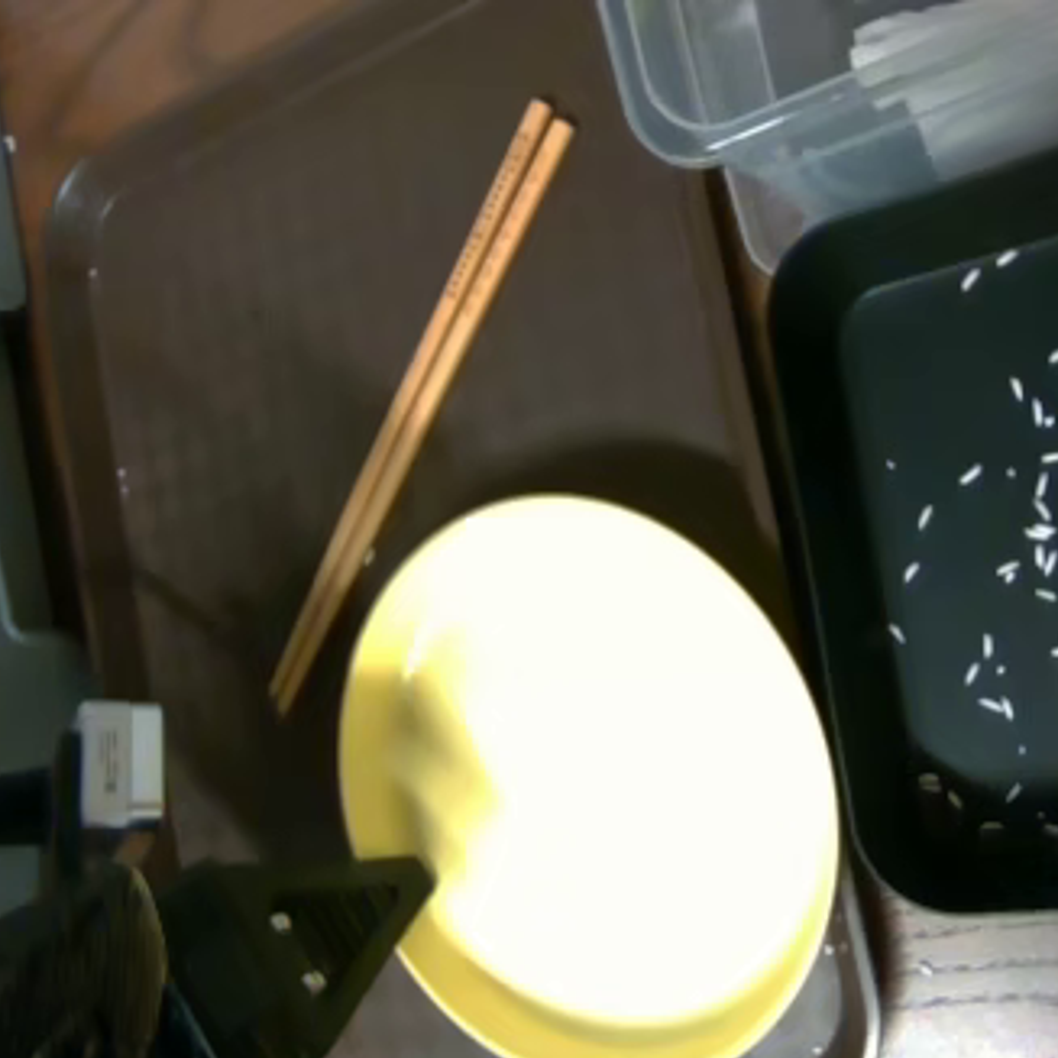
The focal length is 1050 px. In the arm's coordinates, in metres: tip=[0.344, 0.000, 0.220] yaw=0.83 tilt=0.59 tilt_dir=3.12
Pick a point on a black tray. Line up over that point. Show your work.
Black tray: at (878, 338)
Spot straight below the gripper: (986, 704)
Gap right in the image ≈ -0.031 m
Gap up in the image ≈ 0.110 m
Image right, in the arm's axes = (cos(yaw), sin(yaw)) = (cos(0.83), sin(0.83)) = (0.675, 0.738)
Image up, in the arm's axes = (-sin(yaw), cos(yaw)) = (-0.738, 0.675)
Move = gap right * image right + gap up * image up = -0.031 * (0.675, 0.738) + 0.110 * (-0.738, 0.675) = (-0.102, 0.051) m
Goal = tip + move = (0.344, 0.000) + (-0.102, 0.051) = (0.242, 0.051) m
Length of the move = sqrt((-0.102)^2 + 0.051^2) = 0.114 m
Lined up already (within 0.02 m)? 0.114 >= 0.02, so no
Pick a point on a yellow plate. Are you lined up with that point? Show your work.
Yellow plate: at (584, 739)
Spot straight below the gripper: (986, 704)
Gap right in the image ≈ -0.129 m
Gap up in the image ≈ -0.018 m
Image right, in the arm's axes = (cos(yaw), sin(yaw)) = (cos(0.83), sin(0.83)) = (0.675, 0.738)
Image up, in the arm's axes = (-sin(yaw), cos(yaw)) = (-0.738, 0.675)
Move = gap right * image right + gap up * image up = -0.129 * (0.675, 0.738) + (-0.018) * (-0.738, 0.675) = (-0.074, -0.107) m
Goal = tip + move = (0.344, 0.000) + (-0.074, -0.107) = (0.270, -0.107) m
Length of the move = sqrt((-0.074)^2 + (-0.107)^2) = 0.130 m
Lined up (within 0.02 m)? 0.130 >= 0.02, so no
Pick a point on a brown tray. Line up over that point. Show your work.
Brown tray: at (260, 228)
Spot straight below the gripper: (986, 704)
Gap right in the image ≈ -0.278 m
Gap up in the image ≈ 0.175 m
Image right, in the arm's axes = (cos(yaw), sin(yaw)) = (cos(0.83), sin(0.83)) = (0.675, 0.738)
Image up, in the arm's axes = (-sin(yaw), cos(yaw)) = (-0.738, 0.675)
Move = gap right * image right + gap up * image up = -0.278 * (0.675, 0.738) + 0.175 * (-0.738, 0.675) = (-0.317, -0.087) m
Goal = tip + move = (0.344, 0.000) + (-0.317, -0.087) = (0.027, -0.087) m
Length of the move = sqrt((-0.317)^2 + (-0.087)^2) = 0.329 m
Lined up already (within 0.02 m)? 0.329 >= 0.02, so no
